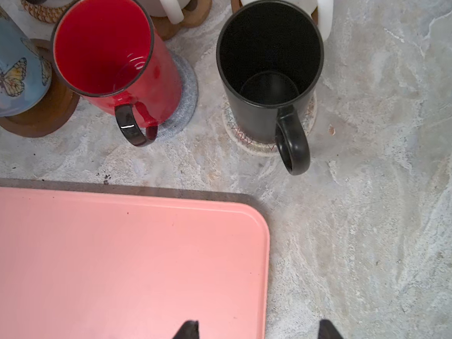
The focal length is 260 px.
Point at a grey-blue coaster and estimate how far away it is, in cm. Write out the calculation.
Position in the image: (185, 99)
Opposite edges: (174, 135), (186, 60)
Span in the image = √((186 - 174)² + (135 - 60)²) = 76 px
Real span ≈ 8.5 cm
Distance = focal length · real span / span in the image = 260 · 8.5 / 76 = 29.1 cm
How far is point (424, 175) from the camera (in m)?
0.28
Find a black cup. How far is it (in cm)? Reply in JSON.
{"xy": [269, 70], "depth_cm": 28.5}
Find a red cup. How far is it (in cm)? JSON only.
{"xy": [111, 54], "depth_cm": 27.4}
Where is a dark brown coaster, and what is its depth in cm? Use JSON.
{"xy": [42, 115], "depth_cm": 30.3}
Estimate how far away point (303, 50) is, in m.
0.23
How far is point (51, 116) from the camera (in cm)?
30.2
